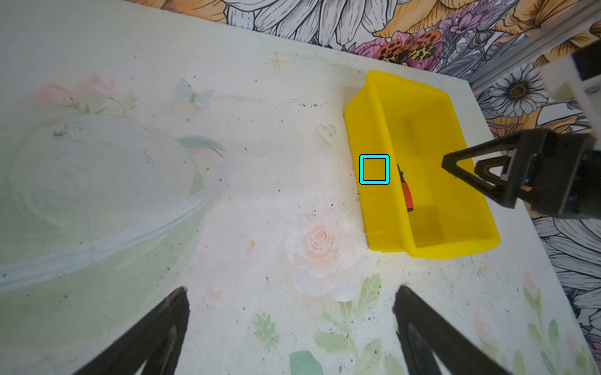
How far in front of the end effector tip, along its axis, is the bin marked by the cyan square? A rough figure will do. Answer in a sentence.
The along-axis distance from the fingertips to the bin marked by the cyan square works out to 198 mm.

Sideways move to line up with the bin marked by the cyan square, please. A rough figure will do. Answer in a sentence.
Laterally, the bin marked by the cyan square lies away from the gripper tips by 112 mm to the right.

